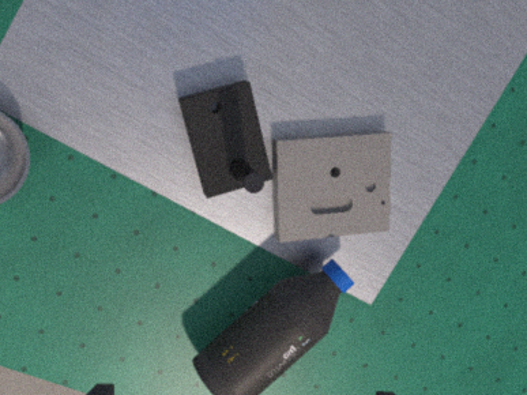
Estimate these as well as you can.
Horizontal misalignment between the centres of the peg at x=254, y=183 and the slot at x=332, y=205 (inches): 3.8
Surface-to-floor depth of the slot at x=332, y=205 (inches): 0.2
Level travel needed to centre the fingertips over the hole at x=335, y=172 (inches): 6.7
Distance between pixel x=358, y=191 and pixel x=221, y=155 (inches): 5.2
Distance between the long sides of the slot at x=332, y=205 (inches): 0.5
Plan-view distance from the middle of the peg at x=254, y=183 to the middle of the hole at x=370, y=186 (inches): 5.0
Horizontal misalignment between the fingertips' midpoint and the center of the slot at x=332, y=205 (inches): 7.0
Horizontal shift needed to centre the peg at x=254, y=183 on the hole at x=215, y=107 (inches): 2.1
